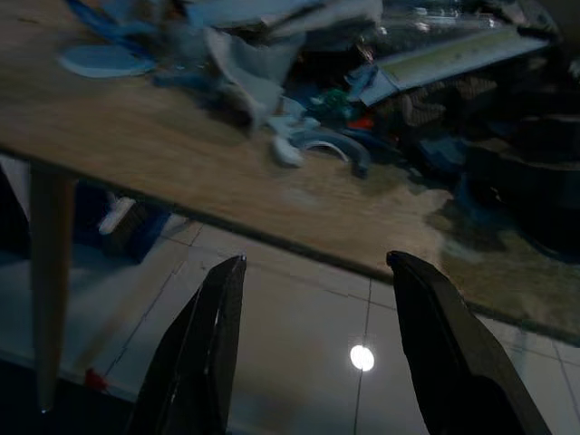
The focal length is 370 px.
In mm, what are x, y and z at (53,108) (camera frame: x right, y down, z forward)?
(-144, -64, 224)

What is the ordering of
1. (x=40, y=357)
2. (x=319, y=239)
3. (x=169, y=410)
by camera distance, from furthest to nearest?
(x=40, y=357), (x=319, y=239), (x=169, y=410)

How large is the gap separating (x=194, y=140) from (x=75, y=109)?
0.08m

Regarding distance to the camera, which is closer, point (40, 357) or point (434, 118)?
point (434, 118)

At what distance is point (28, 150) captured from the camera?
18.9 centimetres

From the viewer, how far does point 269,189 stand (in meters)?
0.20

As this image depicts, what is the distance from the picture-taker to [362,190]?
20.9 cm

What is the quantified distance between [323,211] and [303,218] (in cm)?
1.3

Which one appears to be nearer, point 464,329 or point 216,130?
point 464,329

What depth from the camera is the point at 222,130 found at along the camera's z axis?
23.4 centimetres

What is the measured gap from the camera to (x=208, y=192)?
18.9 cm

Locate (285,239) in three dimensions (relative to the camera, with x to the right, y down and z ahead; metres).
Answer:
(-0.002, 0.013, 0.173)

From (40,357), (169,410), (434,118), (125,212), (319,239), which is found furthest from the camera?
(125,212)

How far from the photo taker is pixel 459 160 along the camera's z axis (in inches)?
8.82

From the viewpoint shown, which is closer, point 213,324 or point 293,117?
point 213,324

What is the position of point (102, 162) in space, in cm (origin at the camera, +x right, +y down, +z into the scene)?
(-9.8, -2.6, 19.3)

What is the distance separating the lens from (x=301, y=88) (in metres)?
0.27

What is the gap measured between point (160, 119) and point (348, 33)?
0.486 feet

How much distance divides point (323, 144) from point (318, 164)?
2.0 cm

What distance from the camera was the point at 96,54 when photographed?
11.42 inches

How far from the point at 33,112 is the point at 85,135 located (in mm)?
39

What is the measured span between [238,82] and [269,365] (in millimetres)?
770

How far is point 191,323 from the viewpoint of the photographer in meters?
0.08
